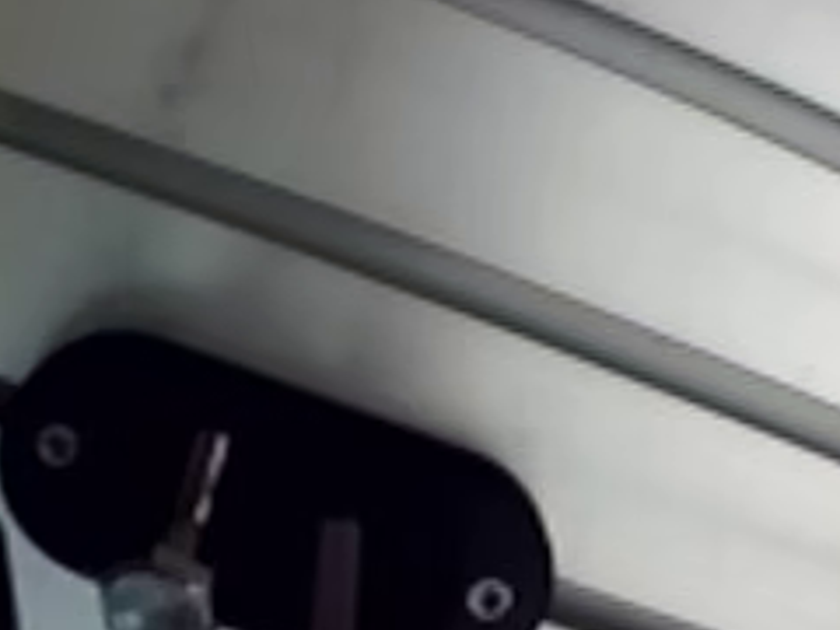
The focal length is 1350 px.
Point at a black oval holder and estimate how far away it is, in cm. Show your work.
Position in the image: (425, 533)
Opposite edges: (3, 413), (545, 612)
Size in pixels = sqrt((545 - 3)**2 + (612 - 413)**2) = 577 px
Actual size ~ 10.4 cm
Depth = focal length * actual size / size in pixels = 1350 * 10.4 / 577 = 24.3 cm
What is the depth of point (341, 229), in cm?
23.8
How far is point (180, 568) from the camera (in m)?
0.197
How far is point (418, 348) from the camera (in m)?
0.239
